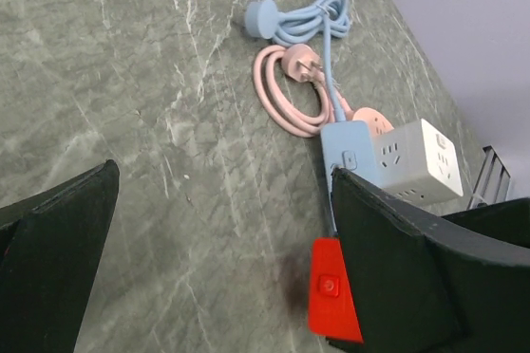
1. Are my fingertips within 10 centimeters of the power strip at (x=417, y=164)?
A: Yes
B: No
B
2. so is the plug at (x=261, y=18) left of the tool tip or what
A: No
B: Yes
A
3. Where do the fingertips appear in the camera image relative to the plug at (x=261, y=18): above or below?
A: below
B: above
A
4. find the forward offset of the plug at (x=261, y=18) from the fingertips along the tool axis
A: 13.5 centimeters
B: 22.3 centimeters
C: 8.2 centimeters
B
